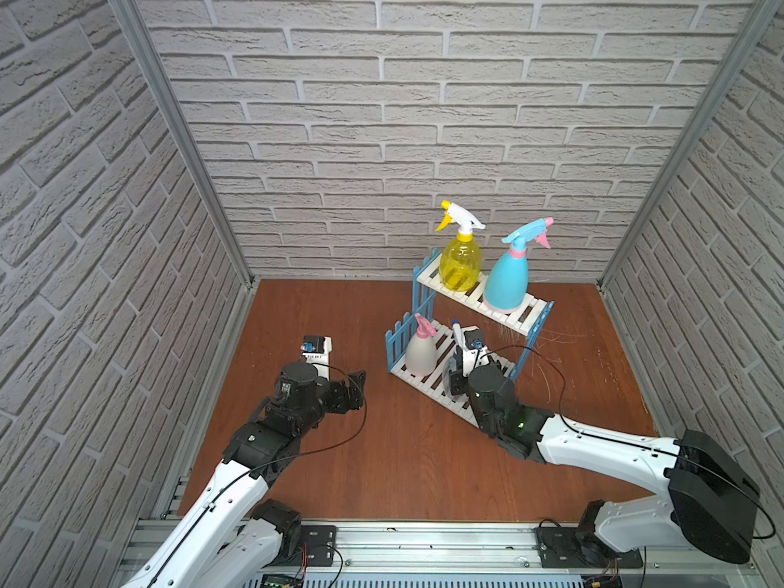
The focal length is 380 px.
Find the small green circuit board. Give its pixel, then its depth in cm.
(269, 583), 73.5 cm
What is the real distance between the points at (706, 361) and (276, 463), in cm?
91.7
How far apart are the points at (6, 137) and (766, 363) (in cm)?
126.5
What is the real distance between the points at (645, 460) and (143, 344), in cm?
90.6
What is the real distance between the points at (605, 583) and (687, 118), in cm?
101.8
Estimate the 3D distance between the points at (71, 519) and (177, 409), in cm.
30.7
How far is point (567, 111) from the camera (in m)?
0.861
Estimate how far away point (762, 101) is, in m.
0.717
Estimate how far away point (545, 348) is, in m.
1.069
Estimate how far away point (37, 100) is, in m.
0.545
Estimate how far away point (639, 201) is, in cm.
104.0
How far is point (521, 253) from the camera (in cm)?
68.9
